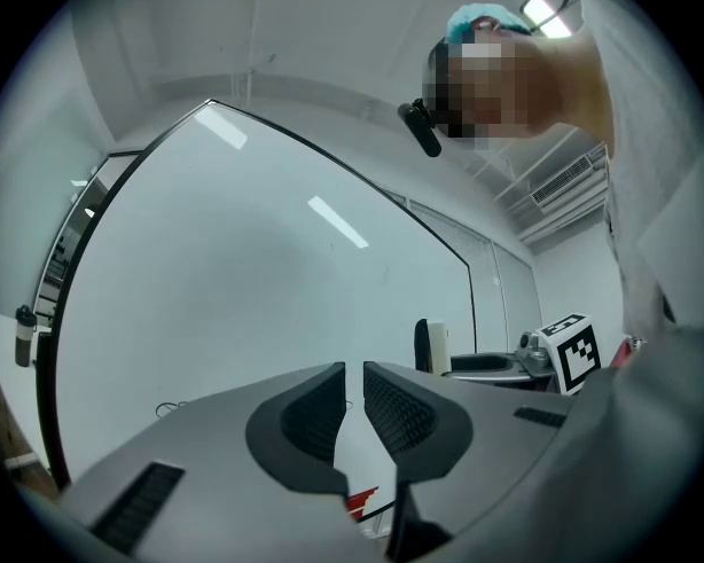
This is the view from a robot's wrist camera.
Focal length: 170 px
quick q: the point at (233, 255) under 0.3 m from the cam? Yes.
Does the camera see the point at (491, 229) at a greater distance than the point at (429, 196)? Yes.
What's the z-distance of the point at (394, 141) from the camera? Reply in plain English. Looking through the camera, the point at (394, 141) is about 1.53 m away.
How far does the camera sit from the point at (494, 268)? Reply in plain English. Judging by eye, the point at (494, 268) is 1.44 m from the camera.
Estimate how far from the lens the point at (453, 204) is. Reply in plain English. The distance from the camera to the point at (453, 204) is 1.50 m.
